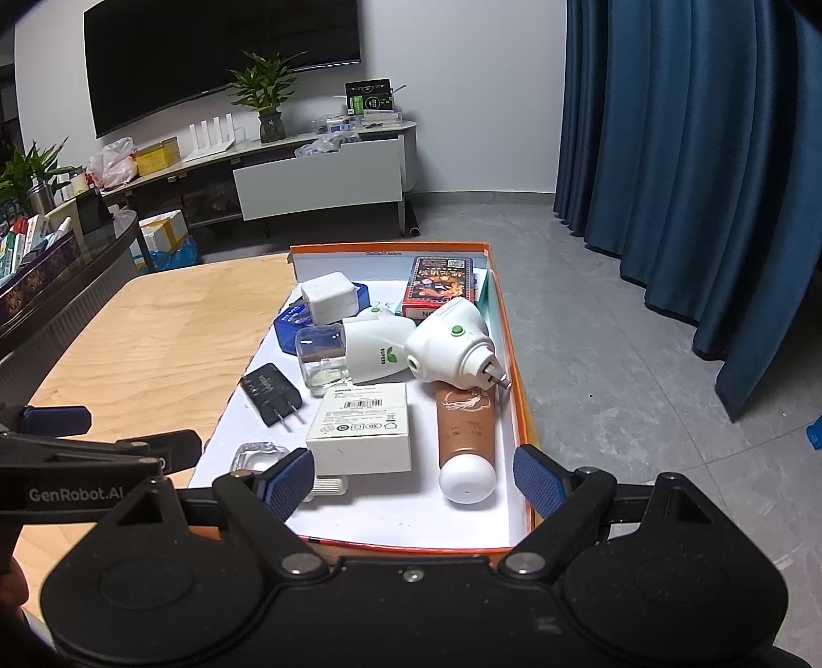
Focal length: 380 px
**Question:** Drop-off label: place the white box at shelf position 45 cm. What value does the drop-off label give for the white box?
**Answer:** The label gives 45 cm.

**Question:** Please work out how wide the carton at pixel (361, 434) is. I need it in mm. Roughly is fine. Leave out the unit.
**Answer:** 59

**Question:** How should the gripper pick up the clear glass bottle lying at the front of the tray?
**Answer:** Gently, with a light grip

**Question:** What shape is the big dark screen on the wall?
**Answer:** The screen is a wide rectangle.

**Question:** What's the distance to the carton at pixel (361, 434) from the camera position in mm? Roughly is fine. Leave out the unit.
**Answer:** 210

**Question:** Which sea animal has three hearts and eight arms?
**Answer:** An octopus

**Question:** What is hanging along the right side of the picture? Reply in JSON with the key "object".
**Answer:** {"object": "blue curtain"}

